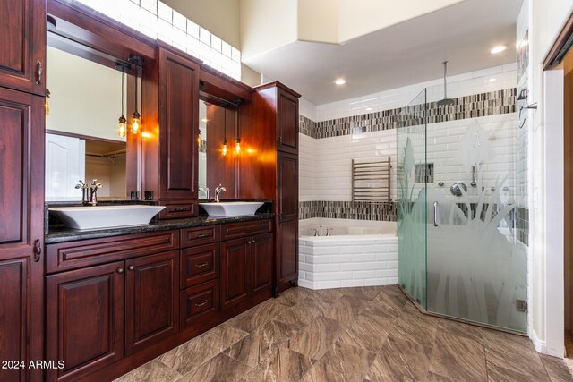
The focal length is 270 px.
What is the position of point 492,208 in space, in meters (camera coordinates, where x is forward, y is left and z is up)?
(2.24, -1.71, -0.15)

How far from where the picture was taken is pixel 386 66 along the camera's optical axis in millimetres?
3150

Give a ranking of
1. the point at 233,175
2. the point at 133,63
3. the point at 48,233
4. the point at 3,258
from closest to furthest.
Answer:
the point at 3,258, the point at 48,233, the point at 133,63, the point at 233,175

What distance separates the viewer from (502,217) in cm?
221

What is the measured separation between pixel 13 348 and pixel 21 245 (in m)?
0.46

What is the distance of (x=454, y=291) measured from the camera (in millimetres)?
2400

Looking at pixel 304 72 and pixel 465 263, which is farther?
pixel 304 72

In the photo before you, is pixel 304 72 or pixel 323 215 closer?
pixel 304 72

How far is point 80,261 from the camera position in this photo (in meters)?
1.43

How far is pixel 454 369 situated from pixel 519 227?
1222mm

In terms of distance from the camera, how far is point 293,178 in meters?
3.15

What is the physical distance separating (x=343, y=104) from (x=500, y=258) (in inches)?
115

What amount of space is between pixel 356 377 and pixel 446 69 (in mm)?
3378

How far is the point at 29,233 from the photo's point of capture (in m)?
1.27

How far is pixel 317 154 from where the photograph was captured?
4.45m

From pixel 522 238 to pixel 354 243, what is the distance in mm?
1507

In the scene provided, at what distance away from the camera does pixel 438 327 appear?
221 cm

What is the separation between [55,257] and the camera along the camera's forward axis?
1.35m

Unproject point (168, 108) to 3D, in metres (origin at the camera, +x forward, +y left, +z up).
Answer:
(2.15, 0.94, 0.66)

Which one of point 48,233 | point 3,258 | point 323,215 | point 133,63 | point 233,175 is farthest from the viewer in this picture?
point 323,215

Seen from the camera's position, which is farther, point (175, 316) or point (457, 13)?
point (457, 13)

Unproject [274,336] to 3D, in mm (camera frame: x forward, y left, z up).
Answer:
(2068, 93, -1119)

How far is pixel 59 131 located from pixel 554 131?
331 centimetres
